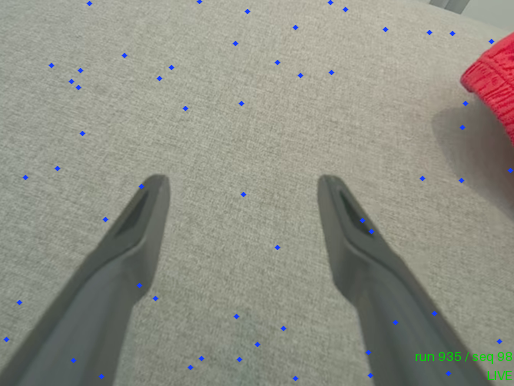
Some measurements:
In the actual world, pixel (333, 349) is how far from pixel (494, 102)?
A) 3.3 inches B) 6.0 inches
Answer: B
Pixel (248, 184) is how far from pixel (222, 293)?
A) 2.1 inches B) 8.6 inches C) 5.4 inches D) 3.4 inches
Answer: A
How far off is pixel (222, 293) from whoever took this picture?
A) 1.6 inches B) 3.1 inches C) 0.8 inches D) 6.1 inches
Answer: D
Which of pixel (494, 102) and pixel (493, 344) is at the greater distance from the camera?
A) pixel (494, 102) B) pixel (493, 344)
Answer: A
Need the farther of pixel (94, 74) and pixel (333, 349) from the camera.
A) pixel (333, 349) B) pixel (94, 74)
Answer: B
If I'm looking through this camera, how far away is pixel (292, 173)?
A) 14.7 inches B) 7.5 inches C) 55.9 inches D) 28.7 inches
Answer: B
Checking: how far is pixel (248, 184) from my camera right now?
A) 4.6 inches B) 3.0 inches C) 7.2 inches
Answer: C
